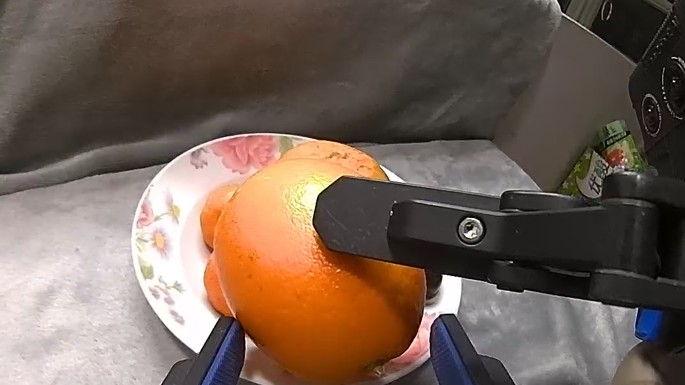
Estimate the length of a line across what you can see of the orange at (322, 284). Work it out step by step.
True size ~ 6.7 cm
Opposite edges: (250, 177), (377, 365)
Size in the image = sqrt((377 - 250)**2 + (365 - 177)**2) = 227 px
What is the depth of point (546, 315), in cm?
25.0
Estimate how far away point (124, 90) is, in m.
0.21
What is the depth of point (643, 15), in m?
1.21
